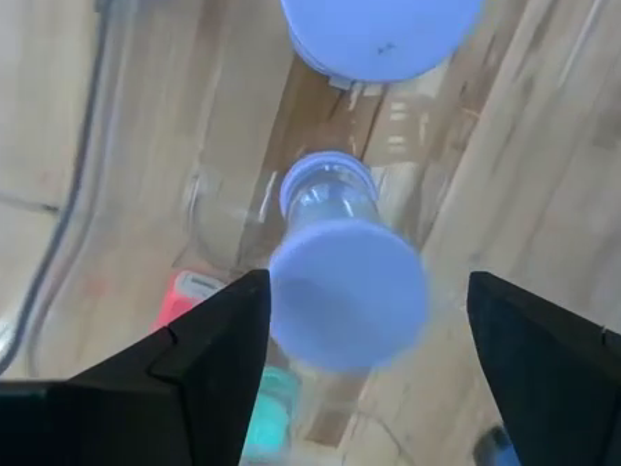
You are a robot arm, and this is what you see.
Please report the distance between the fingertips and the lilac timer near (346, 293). 0.3 in
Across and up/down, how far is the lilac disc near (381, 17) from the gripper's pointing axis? right by 0.1 in, then up by 2.5 in
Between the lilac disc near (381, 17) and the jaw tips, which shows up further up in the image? the lilac disc near (381, 17)
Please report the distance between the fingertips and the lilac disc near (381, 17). 2.5 in
